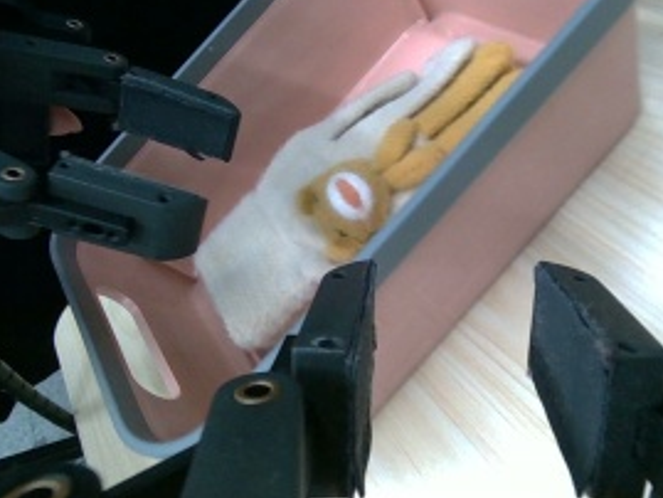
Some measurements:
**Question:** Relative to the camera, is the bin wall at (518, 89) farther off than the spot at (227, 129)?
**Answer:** No

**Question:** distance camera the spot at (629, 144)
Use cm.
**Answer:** The camera is 23.5 cm from the spot at (629, 144).

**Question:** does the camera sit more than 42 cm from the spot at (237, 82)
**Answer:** No

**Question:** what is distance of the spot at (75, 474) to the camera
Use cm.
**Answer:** Roughly 6.5 cm.

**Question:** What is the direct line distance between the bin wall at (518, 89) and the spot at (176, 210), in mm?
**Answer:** About 113 mm, straight-line.

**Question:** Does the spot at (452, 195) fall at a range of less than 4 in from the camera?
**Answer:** No

